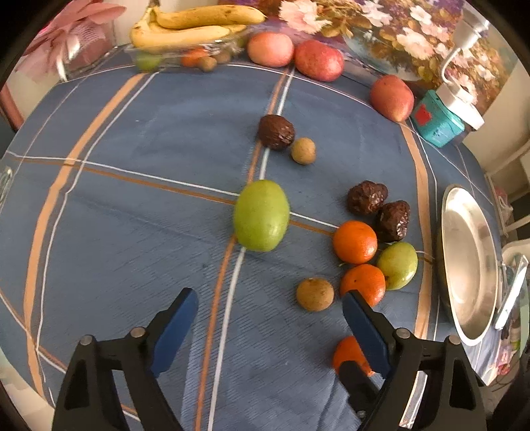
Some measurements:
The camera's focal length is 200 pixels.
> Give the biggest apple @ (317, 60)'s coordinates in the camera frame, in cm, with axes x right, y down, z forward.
(7.2, -25.0, 21.0)
